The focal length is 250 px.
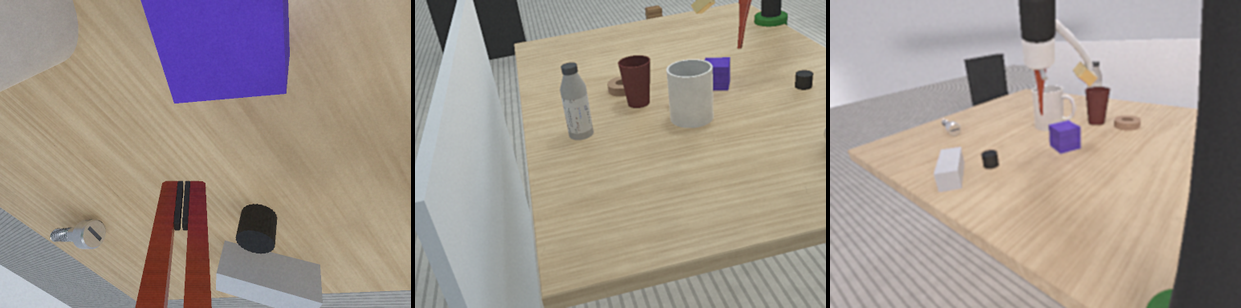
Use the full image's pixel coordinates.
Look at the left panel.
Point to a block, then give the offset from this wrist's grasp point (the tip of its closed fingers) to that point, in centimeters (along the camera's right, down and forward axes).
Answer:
[221,46], offset (1.6, -5.7, -0.6)

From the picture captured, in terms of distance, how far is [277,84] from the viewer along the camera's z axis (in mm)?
104

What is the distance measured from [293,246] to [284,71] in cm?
21.0

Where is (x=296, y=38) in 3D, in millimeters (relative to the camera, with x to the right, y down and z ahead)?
(51, -65, 139)

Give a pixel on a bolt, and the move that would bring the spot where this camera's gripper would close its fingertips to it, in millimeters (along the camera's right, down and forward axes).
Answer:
(82, 234), offset (-148, 90, 208)

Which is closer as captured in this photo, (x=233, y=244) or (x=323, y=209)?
(x=323, y=209)

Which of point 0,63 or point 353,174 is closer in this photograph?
point 0,63

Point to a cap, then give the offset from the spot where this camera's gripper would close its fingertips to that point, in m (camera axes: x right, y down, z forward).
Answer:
(257, 228), offset (0.053, 0.051, 0.104)

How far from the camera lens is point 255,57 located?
0.100 metres

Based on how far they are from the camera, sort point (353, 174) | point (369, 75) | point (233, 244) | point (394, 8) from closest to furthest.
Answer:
point (394, 8) < point (369, 75) < point (353, 174) < point (233, 244)

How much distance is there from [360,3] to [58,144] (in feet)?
0.918

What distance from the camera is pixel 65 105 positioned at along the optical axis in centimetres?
22.3

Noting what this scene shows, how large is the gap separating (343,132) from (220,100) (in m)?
0.086

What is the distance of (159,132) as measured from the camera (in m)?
0.211

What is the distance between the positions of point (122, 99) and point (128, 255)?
0.934 feet

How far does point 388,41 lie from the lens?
0.128 metres

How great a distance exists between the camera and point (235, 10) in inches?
3.60

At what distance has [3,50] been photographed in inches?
5.04

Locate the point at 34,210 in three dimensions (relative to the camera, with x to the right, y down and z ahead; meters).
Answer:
(-0.265, 0.088, 0.385)

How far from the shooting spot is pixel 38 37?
14.5 cm
